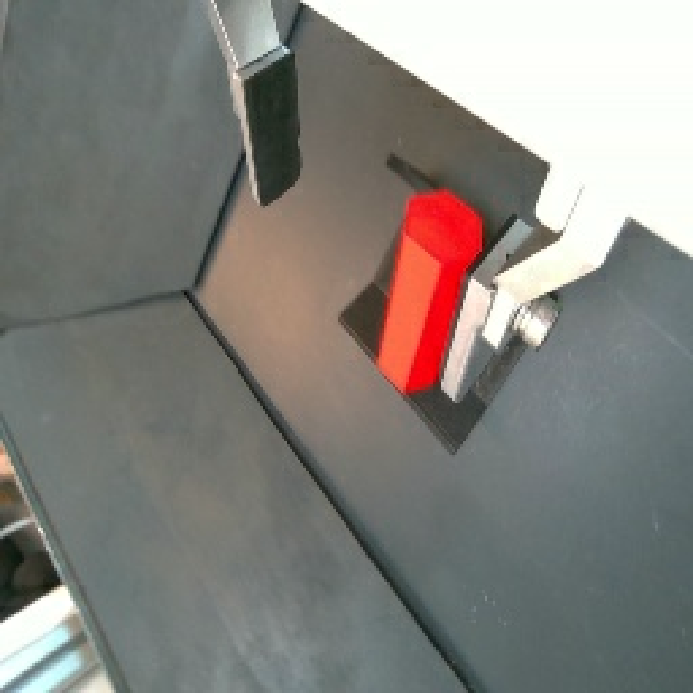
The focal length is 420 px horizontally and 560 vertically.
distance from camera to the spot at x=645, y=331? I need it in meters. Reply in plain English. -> The camera is separated from the spot at x=645, y=331 by 0.271 meters.
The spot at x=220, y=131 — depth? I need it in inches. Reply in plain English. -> From the lens, the spot at x=220, y=131 is about 15.9 inches away.
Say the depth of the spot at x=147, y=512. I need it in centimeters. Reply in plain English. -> Looking through the camera, the spot at x=147, y=512 is about 38.8 centimeters away.
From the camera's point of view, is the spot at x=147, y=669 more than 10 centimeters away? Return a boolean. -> true
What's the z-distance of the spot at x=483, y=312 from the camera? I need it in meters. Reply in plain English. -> From where the picture was taken, the spot at x=483, y=312 is about 0.115 meters away.
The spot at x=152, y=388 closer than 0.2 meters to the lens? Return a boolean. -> false
